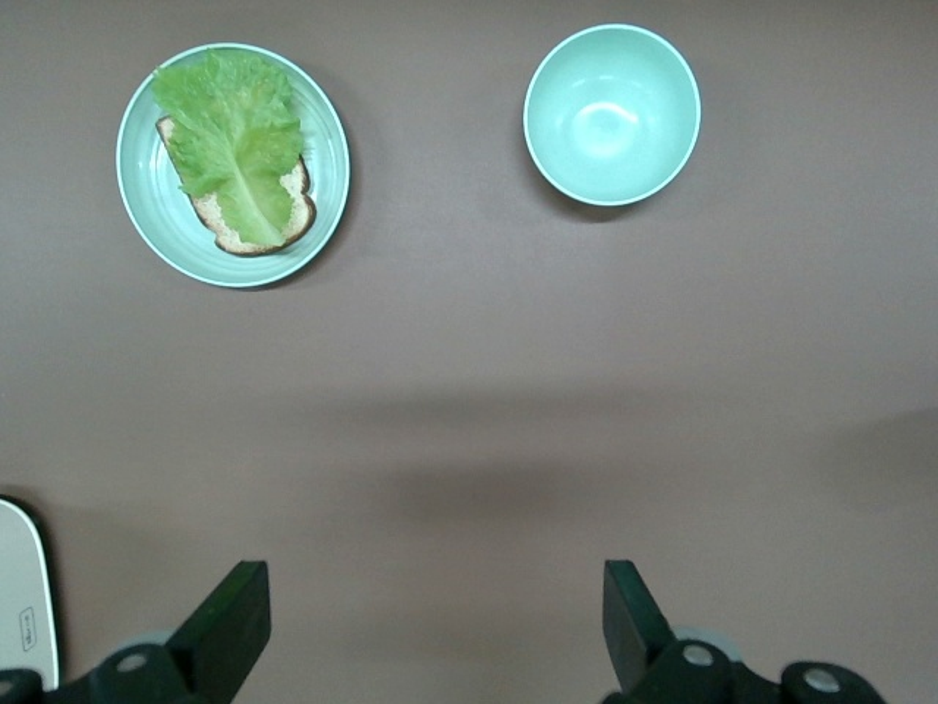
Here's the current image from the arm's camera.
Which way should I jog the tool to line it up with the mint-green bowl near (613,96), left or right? Confirmed: right.
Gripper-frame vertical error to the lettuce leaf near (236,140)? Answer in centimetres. Shift 21.4 cm up.
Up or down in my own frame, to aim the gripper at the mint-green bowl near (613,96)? Move up.
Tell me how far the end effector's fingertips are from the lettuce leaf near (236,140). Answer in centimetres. approx 42.3 cm
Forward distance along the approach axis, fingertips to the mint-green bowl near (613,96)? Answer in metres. Something like 0.325 m.
